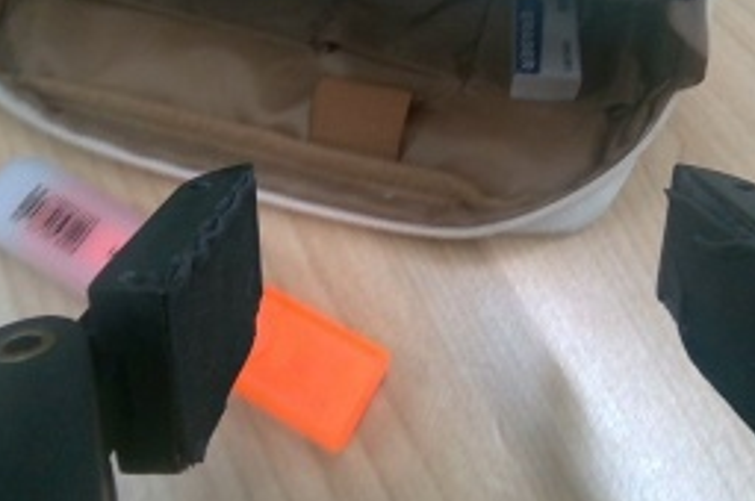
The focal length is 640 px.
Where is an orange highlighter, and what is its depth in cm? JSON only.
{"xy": [314, 369], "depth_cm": 14.2}
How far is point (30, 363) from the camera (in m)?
0.06
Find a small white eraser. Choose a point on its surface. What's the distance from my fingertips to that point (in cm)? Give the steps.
Where the fingertips would meet: at (456, 207), depth ≈ 11.2 cm
Small white eraser: at (544, 42), depth ≈ 17.6 cm
Forward = object depth − fingertip depth = 17.6 − 11.2 = 6.4 cm
Right of the fingertips ≈ 2.9 cm
Down from the fingertips ≈ -4.1 cm
Total distance = √(forward² + right² + down²) = √(6.4² + 2.9² + (-4.1)²) = 8.1 cm
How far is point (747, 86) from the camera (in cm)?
18.5
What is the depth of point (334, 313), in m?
0.16
